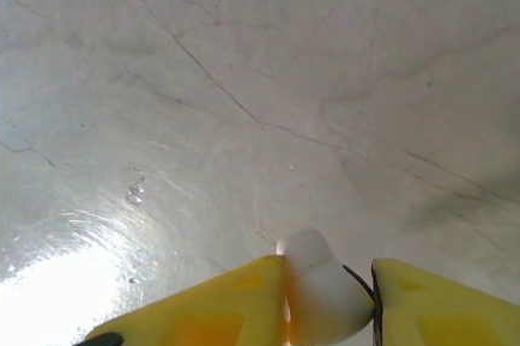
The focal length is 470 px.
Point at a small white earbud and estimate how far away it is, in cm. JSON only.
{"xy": [320, 290], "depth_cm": 8.8}
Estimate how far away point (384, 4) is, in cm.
9.2
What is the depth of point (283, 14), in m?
0.103
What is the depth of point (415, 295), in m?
0.074
